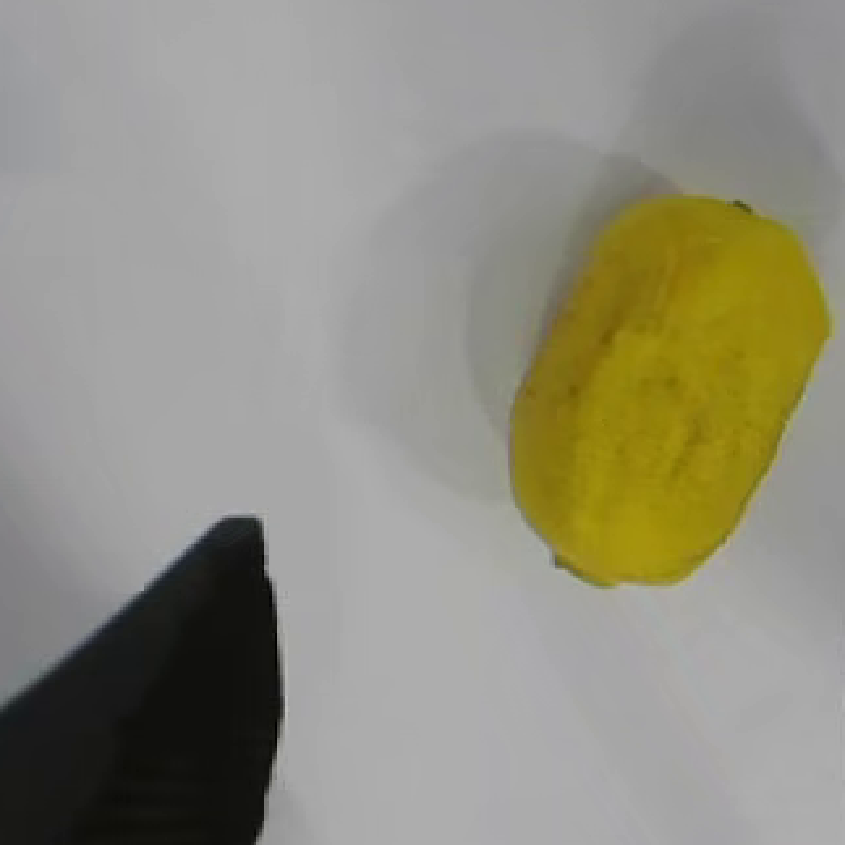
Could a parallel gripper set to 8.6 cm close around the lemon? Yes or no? Yes
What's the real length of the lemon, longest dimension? 7.1 cm
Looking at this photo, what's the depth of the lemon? 21.3 cm
